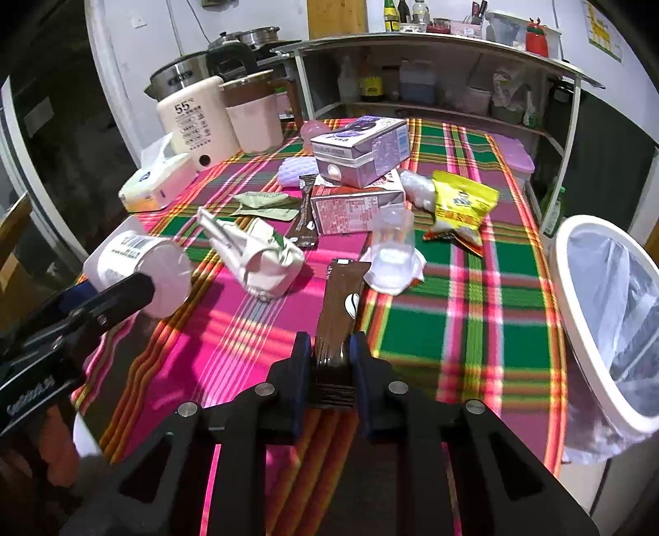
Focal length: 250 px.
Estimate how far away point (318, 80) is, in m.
0.840
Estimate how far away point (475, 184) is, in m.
0.158
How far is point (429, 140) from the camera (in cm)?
31.0
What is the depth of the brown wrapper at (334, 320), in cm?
12.5
